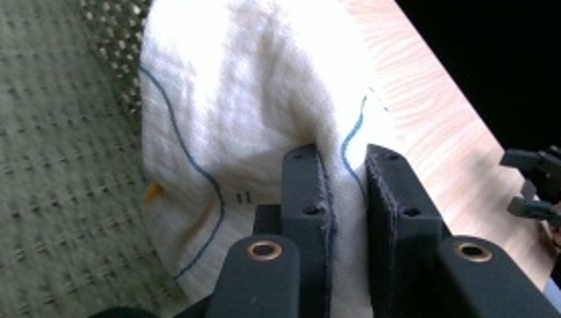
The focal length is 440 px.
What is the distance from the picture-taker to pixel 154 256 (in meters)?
0.26

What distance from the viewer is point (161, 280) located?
0.850 feet

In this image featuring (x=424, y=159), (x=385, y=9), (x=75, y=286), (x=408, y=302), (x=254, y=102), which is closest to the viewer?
(x=408, y=302)

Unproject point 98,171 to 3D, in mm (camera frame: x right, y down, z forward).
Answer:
(-110, 7, 271)

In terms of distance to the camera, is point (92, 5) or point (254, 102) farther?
point (92, 5)

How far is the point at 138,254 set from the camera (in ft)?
0.85

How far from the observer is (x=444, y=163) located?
0.52m

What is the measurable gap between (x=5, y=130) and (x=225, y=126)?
0.20 metres

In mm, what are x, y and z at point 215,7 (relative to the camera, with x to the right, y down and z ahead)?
(-16, -39, 113)

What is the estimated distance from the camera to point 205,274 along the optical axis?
131mm

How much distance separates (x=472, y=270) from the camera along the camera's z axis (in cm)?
6.5

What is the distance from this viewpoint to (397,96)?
0.54 metres

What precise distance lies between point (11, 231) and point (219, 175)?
0.17 metres

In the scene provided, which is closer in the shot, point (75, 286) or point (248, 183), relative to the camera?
point (248, 183)

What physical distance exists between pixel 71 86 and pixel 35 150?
54 mm

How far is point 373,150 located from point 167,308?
19.8cm

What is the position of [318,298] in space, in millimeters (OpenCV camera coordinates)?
(7, 25, 80)

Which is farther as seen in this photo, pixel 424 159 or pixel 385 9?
pixel 385 9

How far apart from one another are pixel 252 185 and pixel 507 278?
70 mm

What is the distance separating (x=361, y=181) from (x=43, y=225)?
0.684ft

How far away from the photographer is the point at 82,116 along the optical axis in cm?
28.2

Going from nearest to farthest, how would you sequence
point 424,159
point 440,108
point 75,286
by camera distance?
point 75,286
point 424,159
point 440,108

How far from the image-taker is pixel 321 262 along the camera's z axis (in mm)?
79
